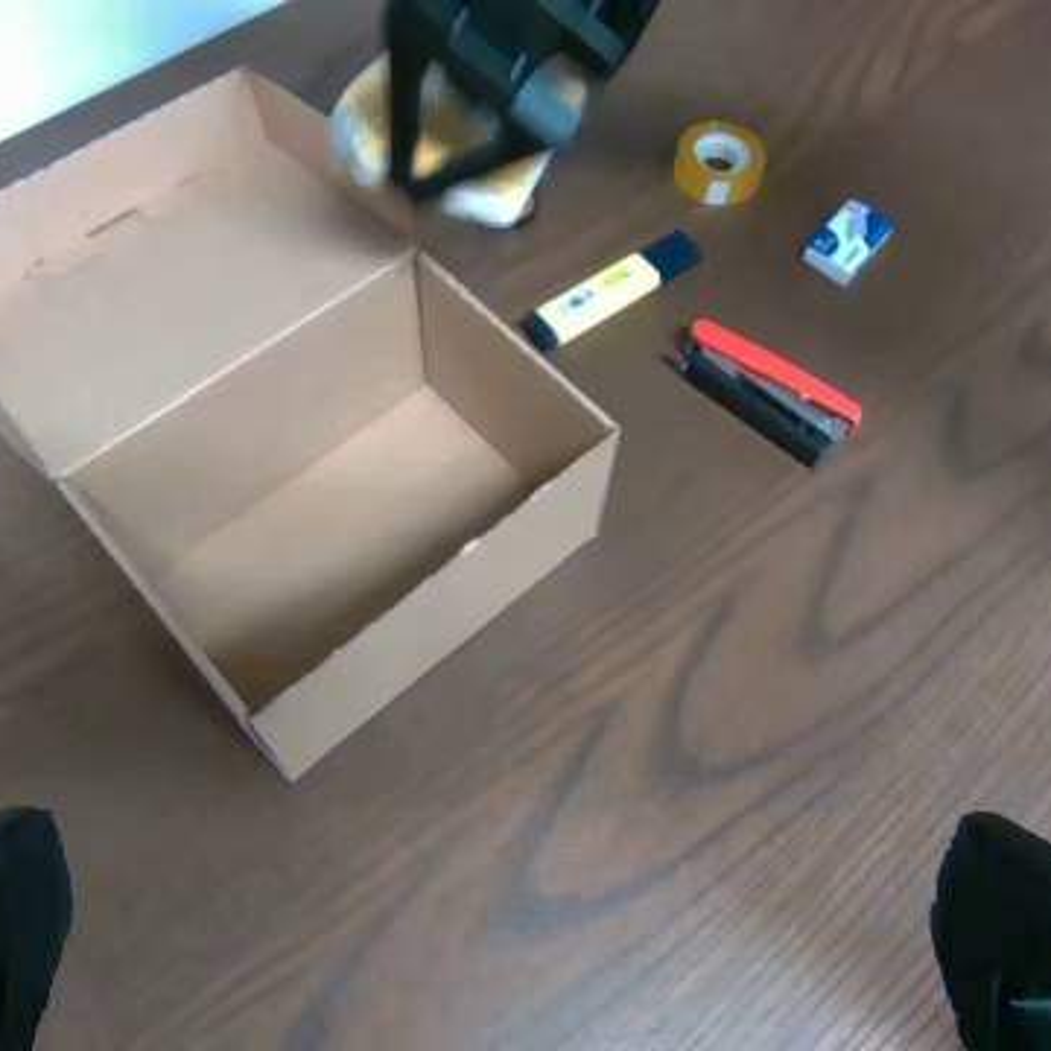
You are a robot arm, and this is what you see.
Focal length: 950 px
**In terms of actual size, which is smaller: the yellow tape roll or the unclosed cardboard box at [322, 453]?**
yellow tape roll

**For a robot that picked up the unclosed cardboard box at [322, 453], which way would it carry it to reach the yellow tape roll, left or right in the frame?**
right

**Which direction in the image, down or up, should the yellow tape roll be moved toward the unclosed cardboard box at [322, 453]?**
down

